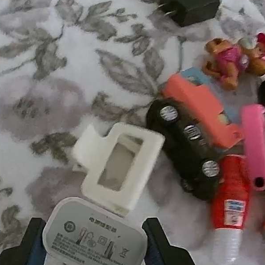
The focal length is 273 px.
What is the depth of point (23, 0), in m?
0.24
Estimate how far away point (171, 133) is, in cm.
16.9
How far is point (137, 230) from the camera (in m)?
0.11
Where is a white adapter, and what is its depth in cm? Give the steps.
Location: (95, 246)
Edges: (48, 218), (141, 264)
Span in the image = √((141 - 48)² + (264 - 218)²) = 104 px
Actual span ≈ 4.2 cm
Distance = focal length · actual span / span in the image = 273 · 4.2 / 104 = 11.0 cm
